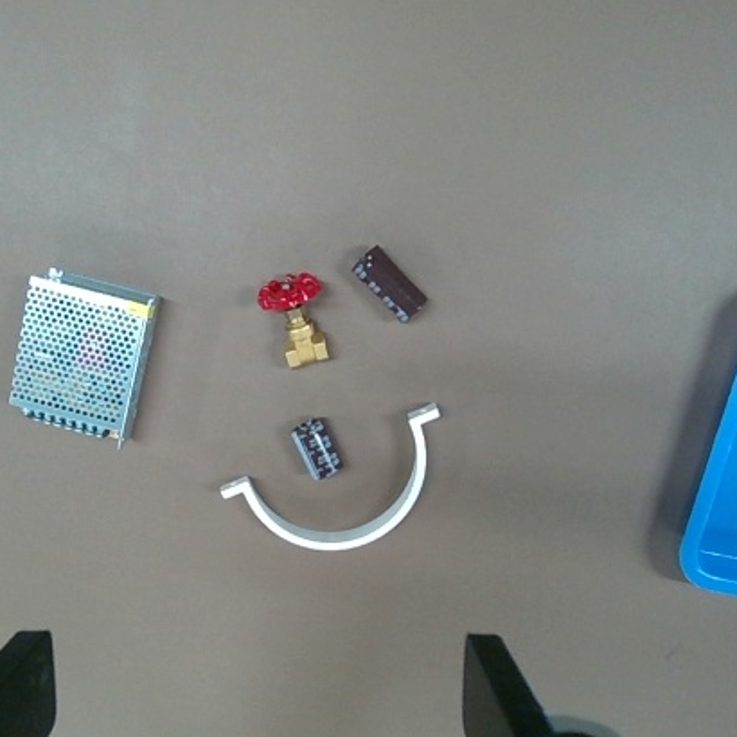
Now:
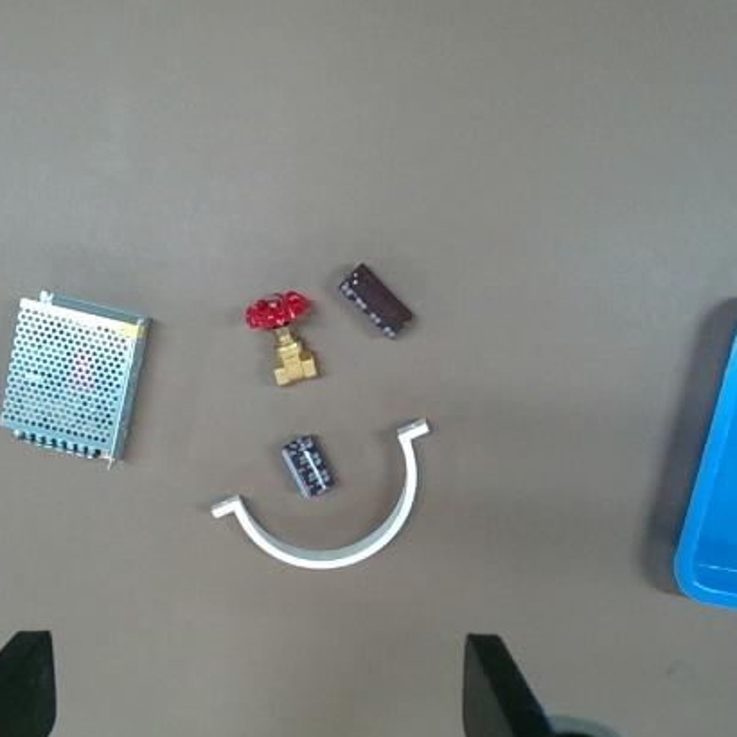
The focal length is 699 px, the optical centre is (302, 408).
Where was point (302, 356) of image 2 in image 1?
[314, 339]
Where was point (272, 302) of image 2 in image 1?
[284, 284]
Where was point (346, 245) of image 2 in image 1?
[359, 226]
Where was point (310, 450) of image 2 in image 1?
[320, 433]
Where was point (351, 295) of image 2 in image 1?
[364, 278]
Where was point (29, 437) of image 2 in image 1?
[38, 416]
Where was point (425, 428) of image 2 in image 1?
[435, 413]
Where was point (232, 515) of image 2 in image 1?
[241, 496]
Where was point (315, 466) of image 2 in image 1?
[325, 449]
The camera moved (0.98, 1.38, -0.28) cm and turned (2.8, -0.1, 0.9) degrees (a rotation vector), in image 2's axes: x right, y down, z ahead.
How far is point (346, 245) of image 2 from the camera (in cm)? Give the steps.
In image 1: (359, 226)
Lens distortion: small
Corrected for the turn = (359, 226) rotated by (-2.8, 0.1, -0.9) degrees = (357, 261)
Shift in y = 261 − 245 = 16 px
Pixels from centre = 261 − 408 = -147 px
Depth = (focal length × move down − pixels from centre × move ahead) ÷ shift = (699 × 1.38 − (-147) × (-0.28)) ÷ 16 = (964.62 − 41.16) ÷ 16 = 923.46 ÷ 16 = 57.7 cm
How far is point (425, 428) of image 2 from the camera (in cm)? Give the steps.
In image 1: (435, 413)
Lens distortion: small
Corrected for the turn = (435, 413) rotated by (-2.8, 0.1, -0.9) degrees = (437, 445)
Shift in y = 445 − 428 = 17 px
Pixels from centre = 445 − 408 = 37 px
Depth = (focal length × move down − pixels from centre × move ahead) ÷ shift = (699 × 1.38 − 37 × (-0.28)) ÷ 17 = (964.62 − (-10.36)) ÷ 17 = 974.98 ÷ 17 = 57.4 cm
